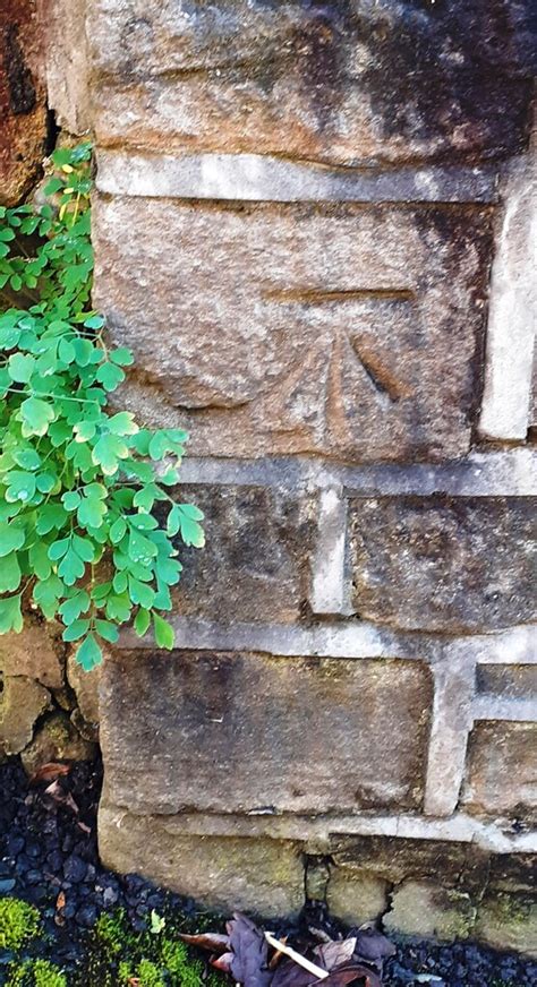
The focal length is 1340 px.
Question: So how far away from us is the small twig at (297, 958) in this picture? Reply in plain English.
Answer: The small twig at (297, 958) is at a depth of 101.5 centimetres.

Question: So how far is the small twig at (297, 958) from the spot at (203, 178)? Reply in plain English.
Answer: The direct distance between the small twig at (297, 958) and the spot at (203, 178) works out to 58.0 centimetres.

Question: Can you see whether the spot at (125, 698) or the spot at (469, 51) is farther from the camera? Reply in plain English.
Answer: Between the spot at (125, 698) and the spot at (469, 51), the more distant from the lens is the spot at (125, 698).

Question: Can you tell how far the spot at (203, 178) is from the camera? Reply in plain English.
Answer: The distance from the camera to the spot at (203, 178) comes out to 87.3 centimetres.

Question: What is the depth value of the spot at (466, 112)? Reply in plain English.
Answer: The distance from the camera to the spot at (466, 112) comes out to 85.2 centimetres.

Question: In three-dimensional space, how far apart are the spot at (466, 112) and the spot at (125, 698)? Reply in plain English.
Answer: From the spot at (466, 112) to the spot at (125, 698) it is 48.2 centimetres.

